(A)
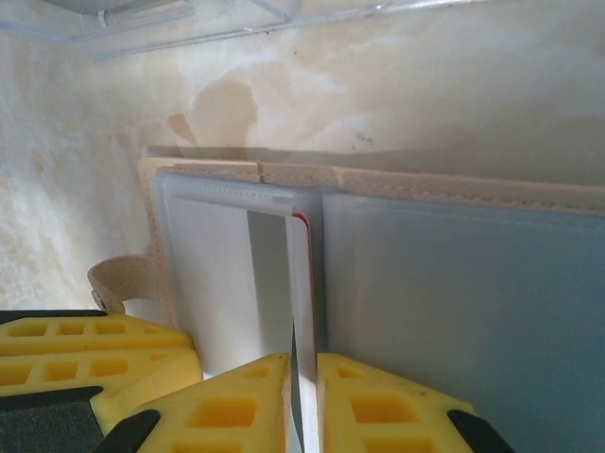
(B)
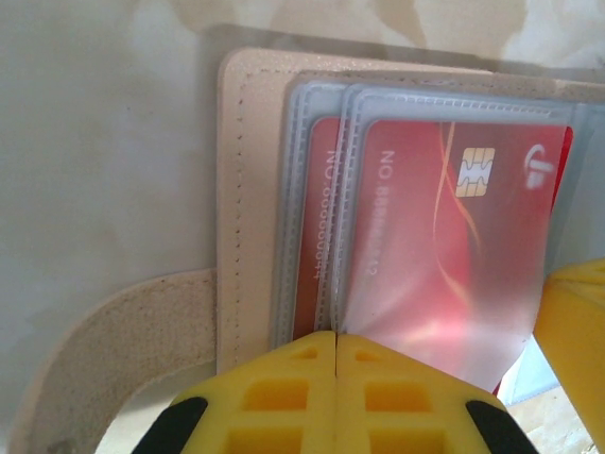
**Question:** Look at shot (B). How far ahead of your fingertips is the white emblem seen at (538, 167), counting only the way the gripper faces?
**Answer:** 2.5 centimetres

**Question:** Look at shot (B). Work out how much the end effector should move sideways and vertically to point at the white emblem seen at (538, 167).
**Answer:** Right 4.9 centimetres / up 3.5 centimetres

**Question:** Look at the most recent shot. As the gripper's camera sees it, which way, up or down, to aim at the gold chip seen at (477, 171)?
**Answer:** Up

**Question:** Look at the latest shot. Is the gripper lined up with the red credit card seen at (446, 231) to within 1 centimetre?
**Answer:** No

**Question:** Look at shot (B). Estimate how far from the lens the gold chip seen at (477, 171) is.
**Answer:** 9.3 centimetres

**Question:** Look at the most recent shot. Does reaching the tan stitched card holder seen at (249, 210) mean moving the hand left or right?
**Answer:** Left

